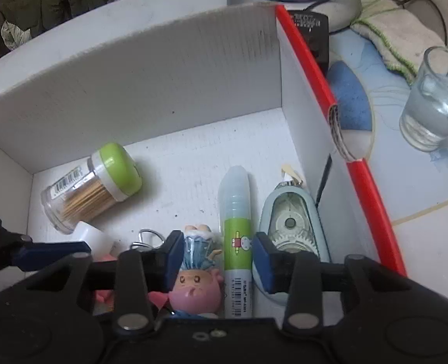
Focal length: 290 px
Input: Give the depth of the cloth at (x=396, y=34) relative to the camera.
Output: 258 mm
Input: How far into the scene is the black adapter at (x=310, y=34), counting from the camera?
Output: 242 mm
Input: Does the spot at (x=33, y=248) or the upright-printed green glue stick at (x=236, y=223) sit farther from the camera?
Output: The upright-printed green glue stick at (x=236, y=223)
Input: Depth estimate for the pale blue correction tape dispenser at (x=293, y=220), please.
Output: 193 mm
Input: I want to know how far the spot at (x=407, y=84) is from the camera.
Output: 245 mm
